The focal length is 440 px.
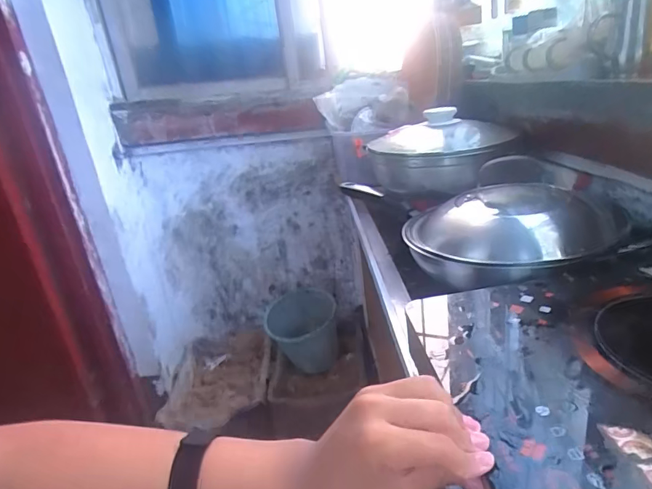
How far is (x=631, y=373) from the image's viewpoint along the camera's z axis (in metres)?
0.347

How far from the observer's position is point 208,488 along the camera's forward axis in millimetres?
334

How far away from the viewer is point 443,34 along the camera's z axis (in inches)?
39.62

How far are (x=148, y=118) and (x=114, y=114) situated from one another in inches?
4.41

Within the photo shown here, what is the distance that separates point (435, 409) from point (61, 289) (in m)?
1.446

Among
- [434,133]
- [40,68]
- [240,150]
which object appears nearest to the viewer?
[434,133]

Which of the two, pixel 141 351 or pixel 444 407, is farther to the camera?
pixel 141 351

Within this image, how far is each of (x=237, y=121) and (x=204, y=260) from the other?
1.646 ft

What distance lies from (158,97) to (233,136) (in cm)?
27.2

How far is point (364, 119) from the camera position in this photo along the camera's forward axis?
1181mm

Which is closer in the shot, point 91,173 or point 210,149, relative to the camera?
point 91,173

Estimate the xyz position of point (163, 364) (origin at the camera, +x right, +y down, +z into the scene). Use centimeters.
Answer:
(-58.1, 43.6, 168.9)

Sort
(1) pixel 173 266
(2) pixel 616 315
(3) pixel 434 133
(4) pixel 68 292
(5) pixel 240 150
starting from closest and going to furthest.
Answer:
1. (2) pixel 616 315
2. (3) pixel 434 133
3. (4) pixel 68 292
4. (5) pixel 240 150
5. (1) pixel 173 266

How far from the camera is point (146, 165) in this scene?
1663 mm

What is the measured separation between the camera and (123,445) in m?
0.355

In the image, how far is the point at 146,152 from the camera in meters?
1.639

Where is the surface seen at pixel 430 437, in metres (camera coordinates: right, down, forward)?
(0.067, 0.123, 0.279)

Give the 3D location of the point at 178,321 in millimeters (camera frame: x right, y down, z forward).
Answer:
(-568, 299, 1815)

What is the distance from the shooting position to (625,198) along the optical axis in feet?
2.256

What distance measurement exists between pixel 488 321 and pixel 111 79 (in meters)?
1.645

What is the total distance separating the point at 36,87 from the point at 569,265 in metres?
1.421

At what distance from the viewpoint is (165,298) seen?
1783 millimetres

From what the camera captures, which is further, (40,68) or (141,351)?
(141,351)
